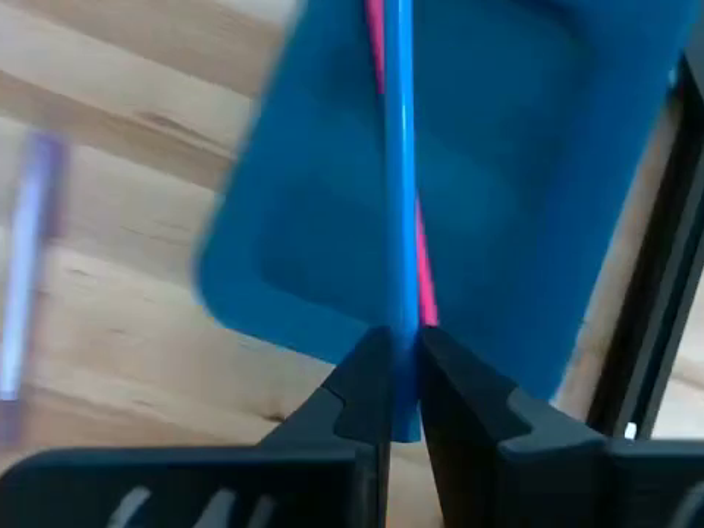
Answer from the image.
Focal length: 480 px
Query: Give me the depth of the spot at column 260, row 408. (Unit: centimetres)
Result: 21.3 cm
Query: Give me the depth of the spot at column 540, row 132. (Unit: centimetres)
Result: 22.7 cm
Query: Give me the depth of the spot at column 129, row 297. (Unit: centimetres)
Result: 20.6 cm
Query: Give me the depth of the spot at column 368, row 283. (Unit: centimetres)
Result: 21.8 cm
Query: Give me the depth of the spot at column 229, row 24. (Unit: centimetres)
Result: 21.0 cm
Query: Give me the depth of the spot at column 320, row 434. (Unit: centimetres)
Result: 6.0 cm
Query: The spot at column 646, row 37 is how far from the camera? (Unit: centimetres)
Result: 21.0 cm
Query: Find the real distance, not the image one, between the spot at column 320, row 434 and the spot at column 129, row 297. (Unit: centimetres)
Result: 17.2 cm
